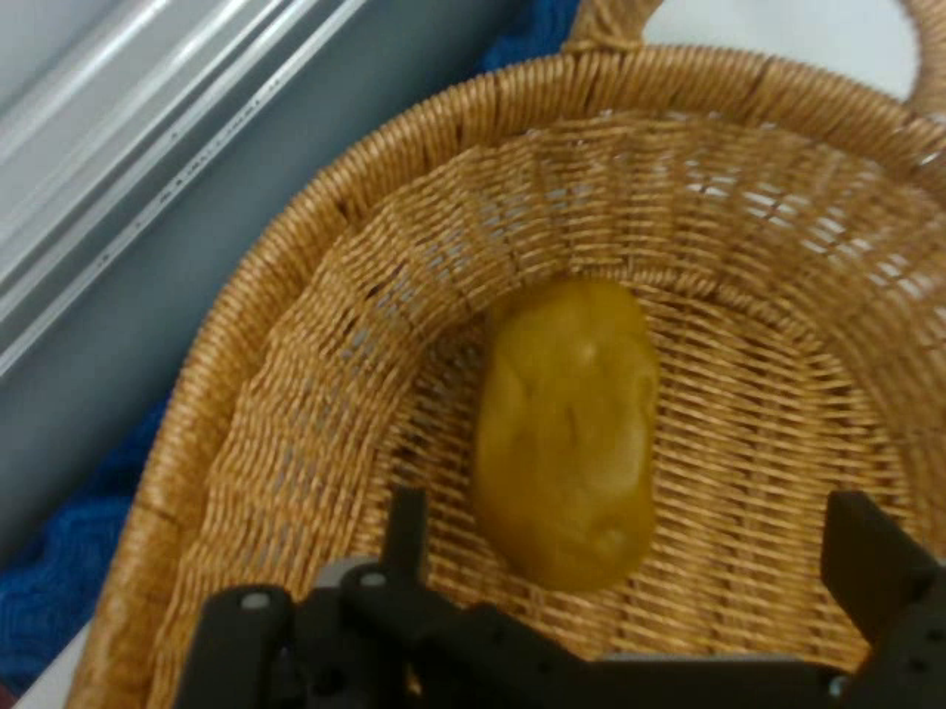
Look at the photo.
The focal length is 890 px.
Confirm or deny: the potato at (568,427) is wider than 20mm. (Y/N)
Y.
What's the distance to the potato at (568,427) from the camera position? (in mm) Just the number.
244
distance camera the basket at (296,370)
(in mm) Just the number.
268
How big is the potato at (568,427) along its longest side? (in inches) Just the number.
3.5
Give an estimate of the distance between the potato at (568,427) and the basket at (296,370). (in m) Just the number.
0.084
